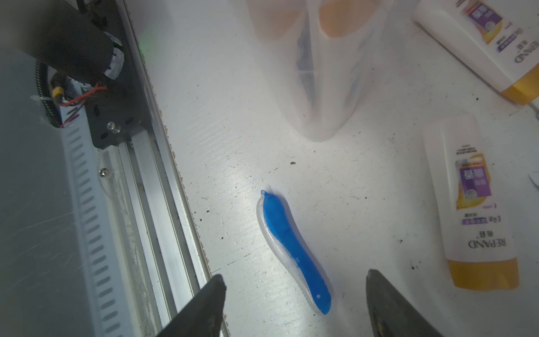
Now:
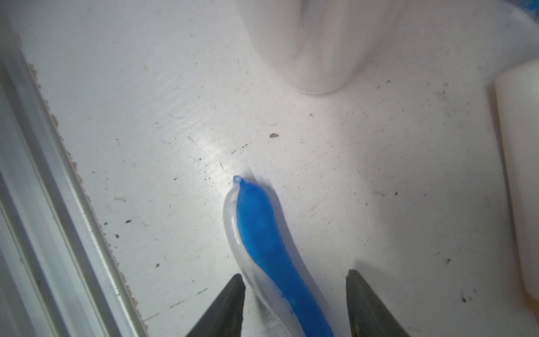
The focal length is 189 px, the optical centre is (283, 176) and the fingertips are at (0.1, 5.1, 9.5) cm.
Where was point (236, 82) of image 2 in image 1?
[273, 134]
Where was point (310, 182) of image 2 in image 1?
[313, 190]
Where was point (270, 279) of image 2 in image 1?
[285, 249]
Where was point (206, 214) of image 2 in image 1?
[252, 208]
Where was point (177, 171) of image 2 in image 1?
[237, 182]
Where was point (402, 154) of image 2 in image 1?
[369, 174]
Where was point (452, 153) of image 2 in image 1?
[400, 174]
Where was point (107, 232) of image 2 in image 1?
[195, 217]
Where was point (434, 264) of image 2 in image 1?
[391, 243]
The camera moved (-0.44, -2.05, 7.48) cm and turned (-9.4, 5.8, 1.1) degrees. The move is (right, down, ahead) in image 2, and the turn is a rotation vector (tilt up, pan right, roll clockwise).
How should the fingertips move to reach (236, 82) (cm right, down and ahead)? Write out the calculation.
Same point in image 1: (273, 134)
Lens distortion: small
Corrected for the turn = (273, 134) rotated by (9.4, -5.8, -1.1) degrees = (251, 100)
Disparity in y = 100 - 82 = 18 px
Pixels from centre = 100 - 176 = -76 px
Depth = (focal length × move down - pixels from centre × move ahead) / disparity = (189 × (-2.05) - (-76) × 7.48) / 18 = (-387.45 - (-568.48)) / 18 = 181.03 / 18 = 10.1 cm
Right of the camera ≈ -2.5 cm
Down from the camera ≈ -4.7 cm
Offset = (right, down, depth) - fingertips = (-2.5, -4.7, 10.1) - (0.1, 5.1, 9.5) = (-2.6, -9.8, 0.6) cm
Between the fingers? no
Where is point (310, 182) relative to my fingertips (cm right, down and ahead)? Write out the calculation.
Same point in image 1: (313, 190)
Lens distortion: small
Corrected for the turn = (313, 190) rotated by (9.4, -5.8, -1.1) degrees = (294, 159)
Disparity in y = 159 - 182 = -23 px
Pixels from centre = 159 - 176 = -17 px
Depth = (focal length × move down - pixels from centre × move ahead) / disparity = (189 × (-2.05) - (-17) × 7.48) / (-23) = (-387.45 - (-127.16)) / (-23) = -260.29 / (-23) = 11.3 cm
Right of the camera = (x - centre x) × depth / focal length = (310 - 283) × 11.3 / 189 = 1.6 cm
Down from the camera = (y - centre y) × depth / focal length = (182 - 176) × 11.3 / 189 = 0.4 cm
Offset = (right, down, depth) - fingertips = (1.6, 0.4, 11.3) - (0.1, 5.1, 9.5) = (1.5, -4.7, 1.8) cm
Between the fingers? no
